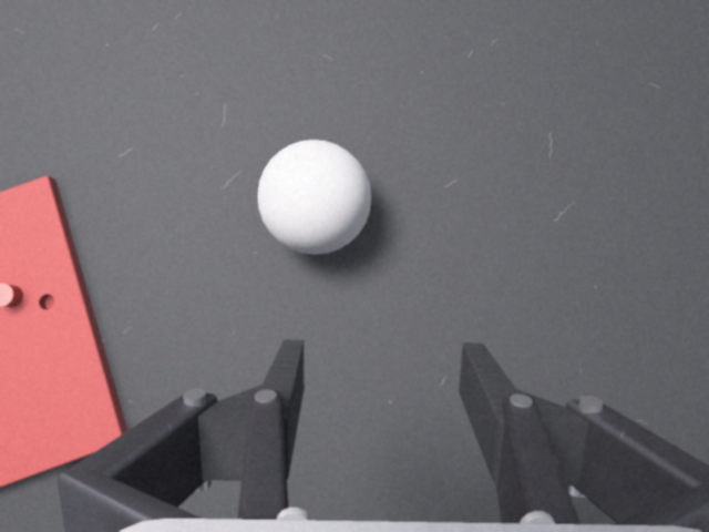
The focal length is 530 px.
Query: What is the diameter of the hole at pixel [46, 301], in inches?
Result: 0.3
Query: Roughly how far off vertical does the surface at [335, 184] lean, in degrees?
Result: 66
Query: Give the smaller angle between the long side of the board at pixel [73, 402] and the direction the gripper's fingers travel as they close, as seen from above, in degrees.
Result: 69
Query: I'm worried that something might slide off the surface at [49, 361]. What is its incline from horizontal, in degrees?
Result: 0
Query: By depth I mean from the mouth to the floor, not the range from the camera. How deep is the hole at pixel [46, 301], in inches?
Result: 0.2
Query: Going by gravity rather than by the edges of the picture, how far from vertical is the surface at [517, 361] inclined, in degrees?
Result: 90
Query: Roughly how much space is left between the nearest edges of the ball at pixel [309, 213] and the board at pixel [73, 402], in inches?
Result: 4.3
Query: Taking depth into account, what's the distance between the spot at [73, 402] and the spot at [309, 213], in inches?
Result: 6.4
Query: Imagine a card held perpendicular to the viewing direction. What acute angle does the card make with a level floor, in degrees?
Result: 8
